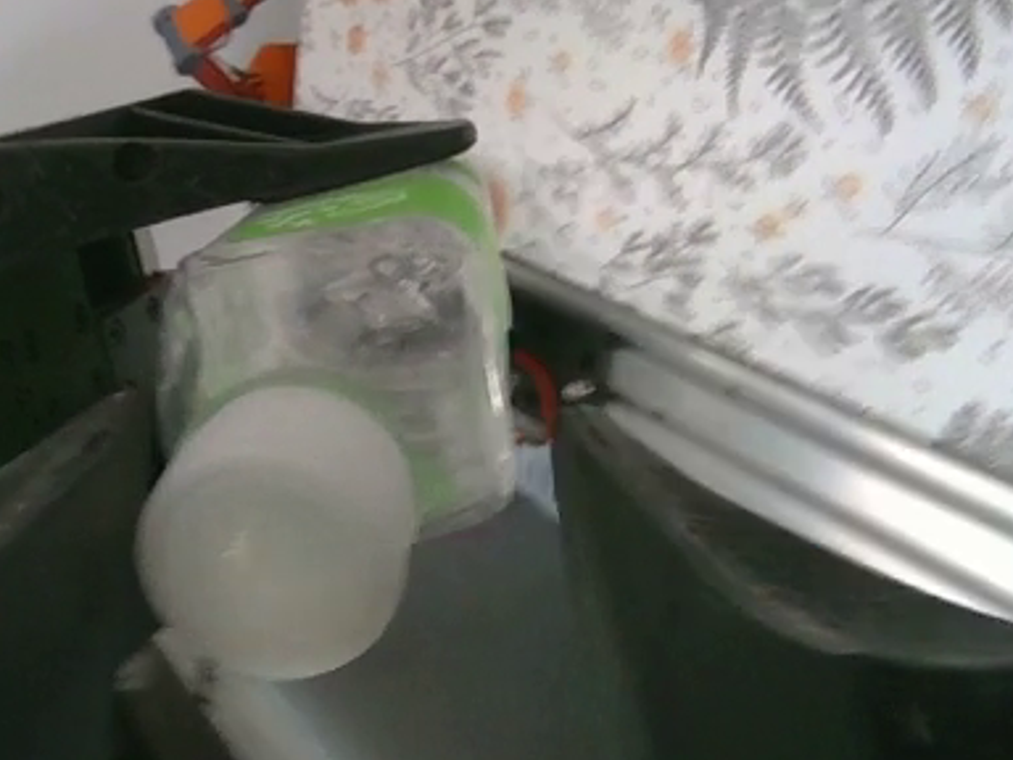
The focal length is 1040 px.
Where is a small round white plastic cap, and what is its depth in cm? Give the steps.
Position in the image: (278, 526)
Opposite edges: (214, 659), (355, 405)
Span in pixels = √((355 - 214)² + (659 - 405)²) = 291 px
Physical span ≈ 3.4 cm
Distance = focal length × physical span / span in pixels = 1040 × 3.4 / 291 = 12.2 cm
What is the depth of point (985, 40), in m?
0.376
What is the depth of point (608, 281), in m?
0.545
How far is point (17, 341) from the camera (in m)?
0.204
